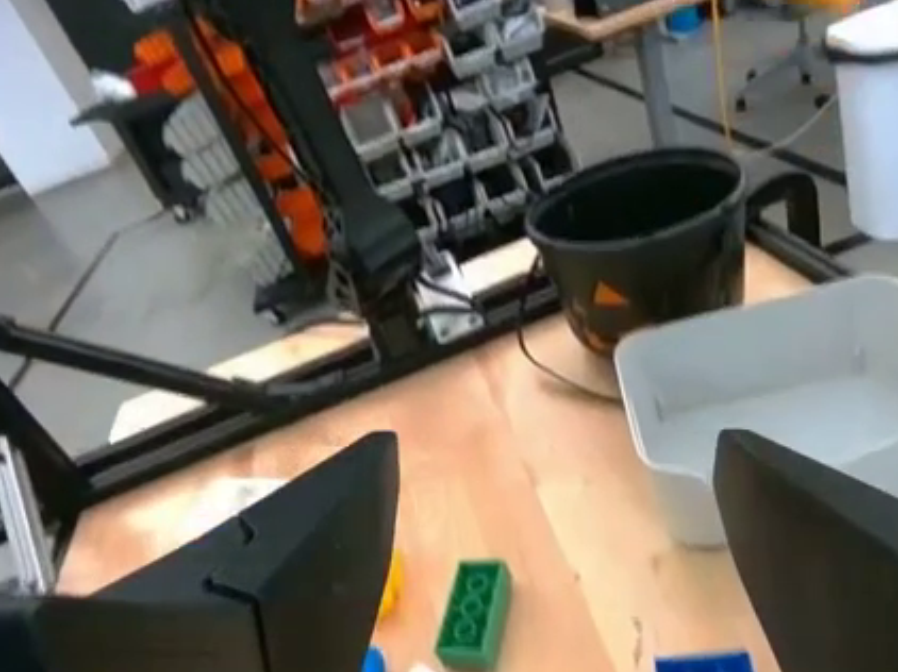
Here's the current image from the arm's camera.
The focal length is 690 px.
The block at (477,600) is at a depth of 16.6 inches.
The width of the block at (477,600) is 1.4 inches.
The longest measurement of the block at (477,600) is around 2.6 inches.
